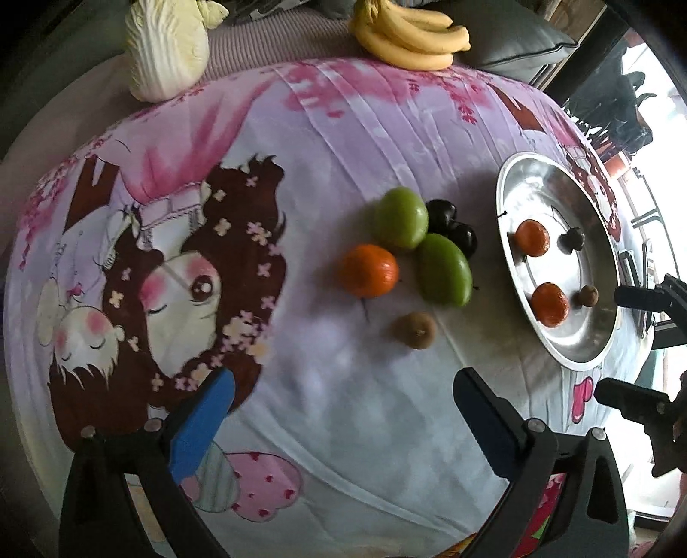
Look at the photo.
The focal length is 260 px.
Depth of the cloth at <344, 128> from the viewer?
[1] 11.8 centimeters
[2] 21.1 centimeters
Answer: 2
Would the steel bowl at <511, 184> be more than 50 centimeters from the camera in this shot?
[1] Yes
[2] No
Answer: 2
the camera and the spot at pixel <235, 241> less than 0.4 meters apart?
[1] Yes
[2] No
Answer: 1
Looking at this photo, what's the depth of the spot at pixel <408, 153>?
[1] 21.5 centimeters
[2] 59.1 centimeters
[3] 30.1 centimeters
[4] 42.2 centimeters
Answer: 1
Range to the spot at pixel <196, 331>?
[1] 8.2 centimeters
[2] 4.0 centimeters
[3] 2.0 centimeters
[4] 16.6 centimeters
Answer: 4
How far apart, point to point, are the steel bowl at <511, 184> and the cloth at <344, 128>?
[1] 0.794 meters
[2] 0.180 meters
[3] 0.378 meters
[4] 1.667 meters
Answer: 2
